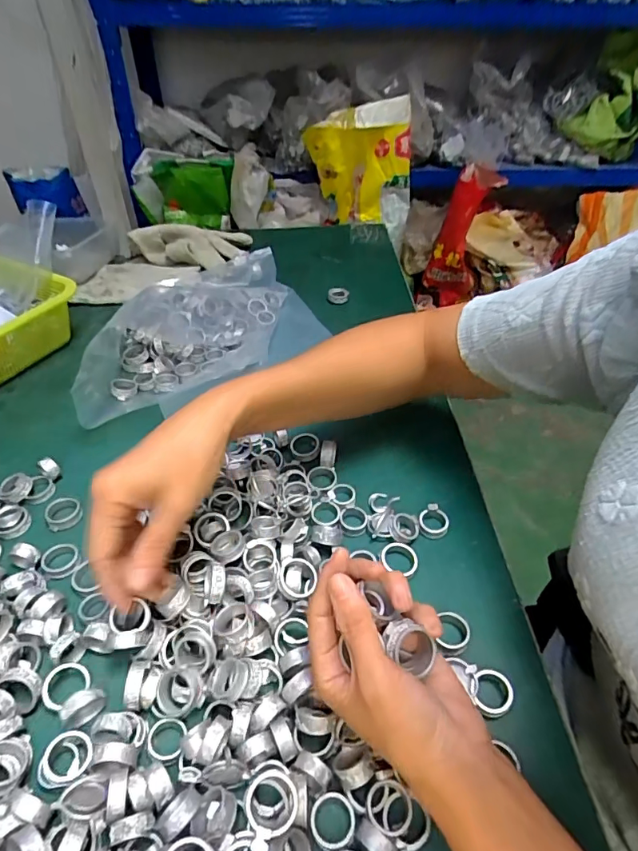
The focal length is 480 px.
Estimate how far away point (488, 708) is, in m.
0.292
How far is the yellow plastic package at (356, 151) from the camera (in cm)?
150.9
